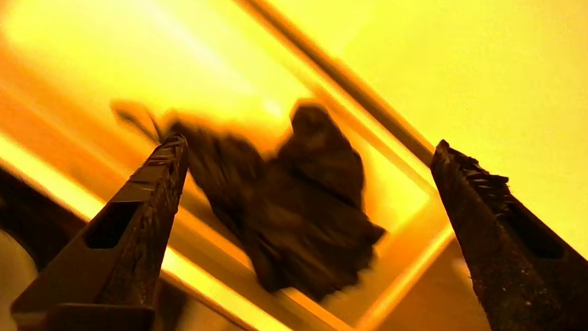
What distance is the spot at column 12, row 147 from the camera at? -> about 27.7 centimetres
The spot at column 127, row 149 — depth? -> about 33.9 centimetres
Tell me the distance from the viewpoint to the spot at column 242, row 201. -> about 32.9 centimetres
Please report the distance between the lens and the spot at column 138, row 101. -> about 33.7 centimetres
Is the spot at column 92, row 13 less than 10 centimetres out from the lens? Reply YES or NO. -> NO
Quick one: depth of the spot at column 91, row 103? -> about 33.0 centimetres
What is the Euclidean distance between the spot at column 246, row 173 and the spot at column 127, row 149? -> about 12.7 centimetres
Any idea how far the spot at column 12, row 147 is from the spot at column 92, row 13? -> about 14.3 centimetres
